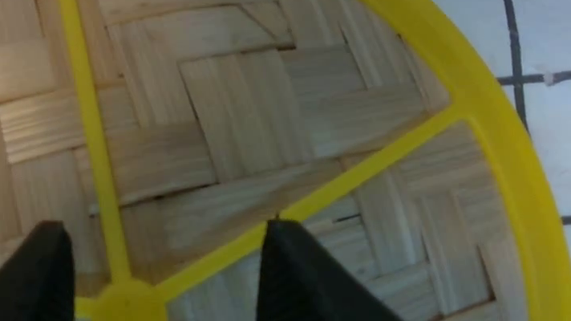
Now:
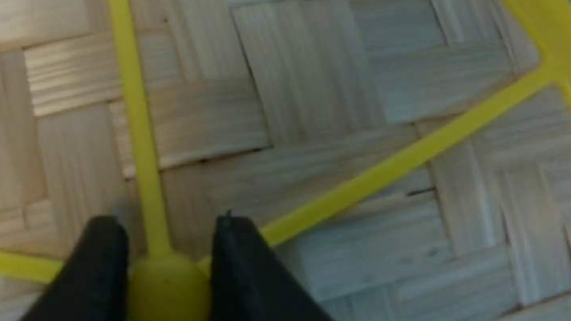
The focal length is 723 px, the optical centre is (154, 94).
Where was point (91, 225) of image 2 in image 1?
on the gripper
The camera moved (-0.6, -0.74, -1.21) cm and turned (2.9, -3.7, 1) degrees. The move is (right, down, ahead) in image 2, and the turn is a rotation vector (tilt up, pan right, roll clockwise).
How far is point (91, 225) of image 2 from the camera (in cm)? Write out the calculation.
In image 1: it moves with the camera, so can't triangulate
Depth ≈ 11.1 cm
